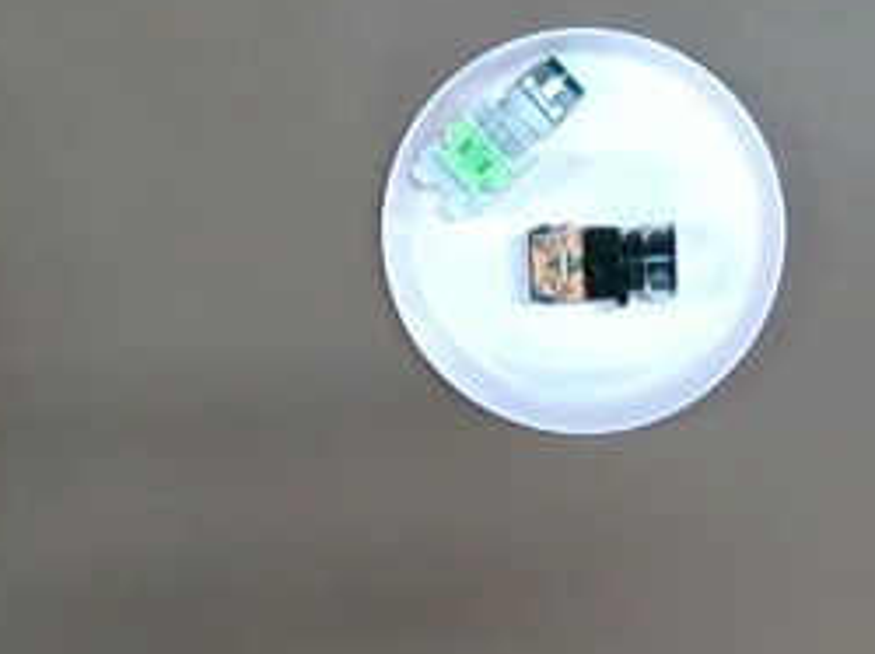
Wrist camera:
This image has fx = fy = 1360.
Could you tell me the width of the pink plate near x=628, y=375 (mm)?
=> ~185 mm
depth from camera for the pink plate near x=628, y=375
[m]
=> ~0.643 m
